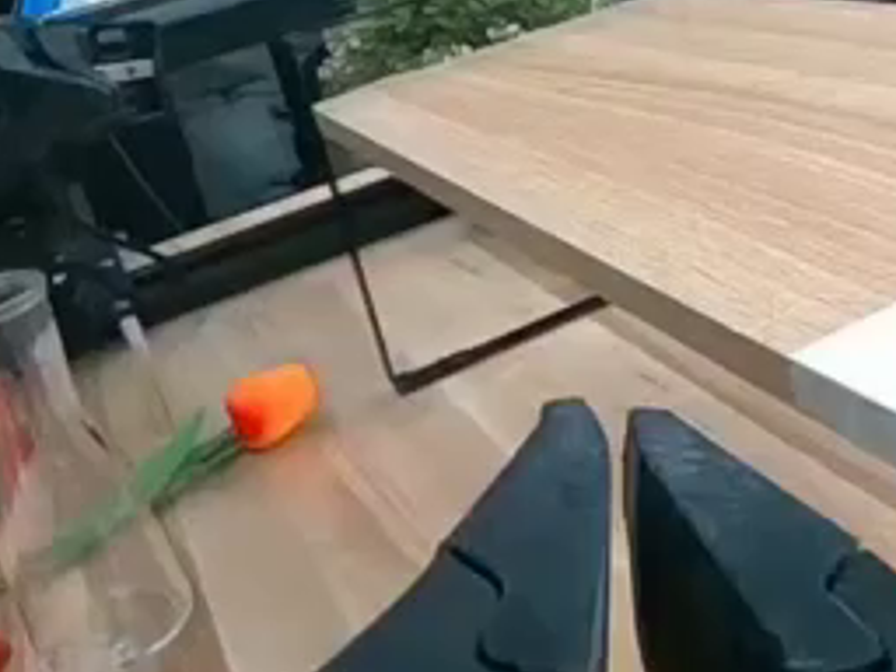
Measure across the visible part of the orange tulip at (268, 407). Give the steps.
Actual span ≈ 4.1 cm
Edge pixels: (233, 420), (316, 392)
Span in pixels = √((316 − 233)² + (420 − 392)²) = 88 px
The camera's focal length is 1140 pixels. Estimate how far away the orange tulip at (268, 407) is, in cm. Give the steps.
Depth = focal length × actual span ÷ span in pixels = 1140 × 4.1 ÷ 88 = 53.1 cm
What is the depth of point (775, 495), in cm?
8.4
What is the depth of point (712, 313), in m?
0.233
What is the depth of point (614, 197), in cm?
31.1
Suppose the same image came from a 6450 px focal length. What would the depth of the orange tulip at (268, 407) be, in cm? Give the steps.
Depth = focal length × actual span ÷ span in pixels = 6450 × 4.1 ÷ 88 = 300.5 cm
